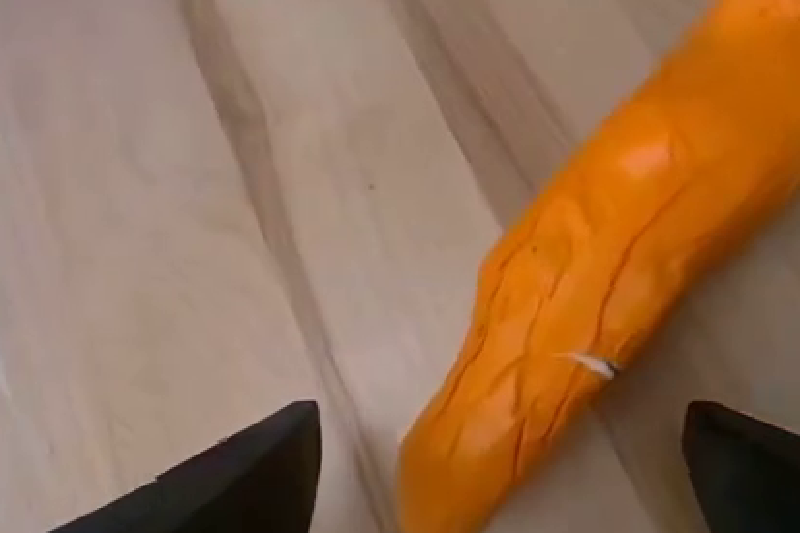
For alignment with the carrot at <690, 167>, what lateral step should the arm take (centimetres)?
2.7 cm to the right

